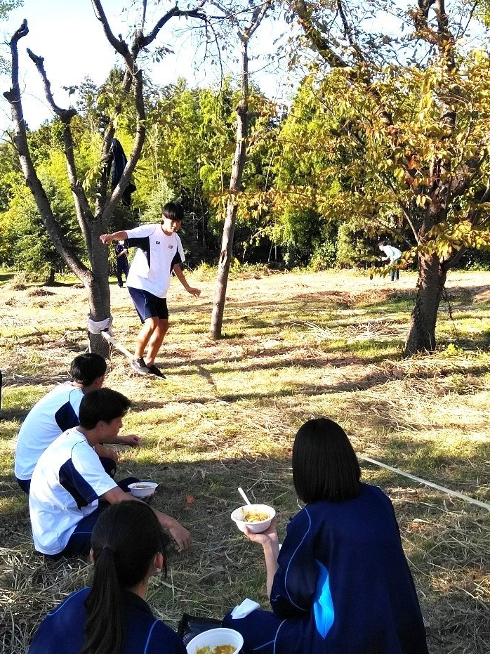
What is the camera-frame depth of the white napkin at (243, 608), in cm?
238.7
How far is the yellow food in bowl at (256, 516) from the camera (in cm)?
298.0
